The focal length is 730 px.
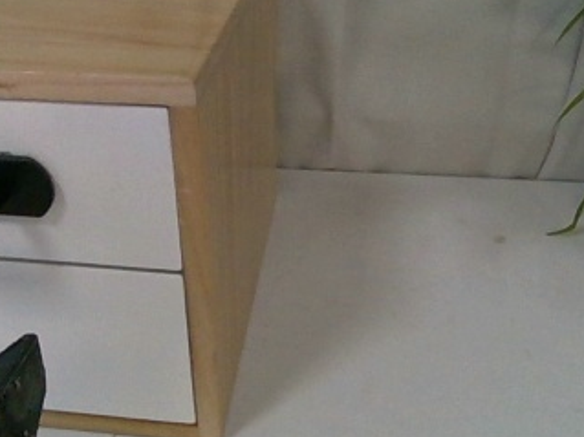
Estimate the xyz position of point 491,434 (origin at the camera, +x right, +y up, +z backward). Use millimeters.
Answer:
(108, -117, -403)

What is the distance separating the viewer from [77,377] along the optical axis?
0.37m

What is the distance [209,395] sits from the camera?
367 millimetres

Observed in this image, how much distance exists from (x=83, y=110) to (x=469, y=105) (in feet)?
1.24

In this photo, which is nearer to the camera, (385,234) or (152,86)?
(152,86)

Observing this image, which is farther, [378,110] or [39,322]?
[378,110]

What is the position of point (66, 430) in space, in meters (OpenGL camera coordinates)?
(-0.122, -0.114, -0.393)

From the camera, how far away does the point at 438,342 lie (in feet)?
1.51

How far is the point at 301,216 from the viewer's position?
57.6 cm

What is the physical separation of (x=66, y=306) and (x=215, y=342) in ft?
0.23

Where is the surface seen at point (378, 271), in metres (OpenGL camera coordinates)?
(0.060, -0.037, -0.520)

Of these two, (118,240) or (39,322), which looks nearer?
(118,240)

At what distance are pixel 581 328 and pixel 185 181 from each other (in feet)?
1.00

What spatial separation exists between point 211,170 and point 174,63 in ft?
0.16

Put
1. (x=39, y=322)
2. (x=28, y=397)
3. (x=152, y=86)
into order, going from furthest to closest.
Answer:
(x=39, y=322), (x=152, y=86), (x=28, y=397)

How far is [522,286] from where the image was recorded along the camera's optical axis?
1.671 feet

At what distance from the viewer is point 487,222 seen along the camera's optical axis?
571 millimetres

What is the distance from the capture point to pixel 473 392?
1.403 feet

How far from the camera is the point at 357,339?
0.46 metres

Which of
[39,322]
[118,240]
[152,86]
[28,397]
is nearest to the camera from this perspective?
[28,397]

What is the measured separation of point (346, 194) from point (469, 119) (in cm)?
11.6

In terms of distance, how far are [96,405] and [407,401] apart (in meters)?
0.17

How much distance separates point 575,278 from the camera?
0.52 m
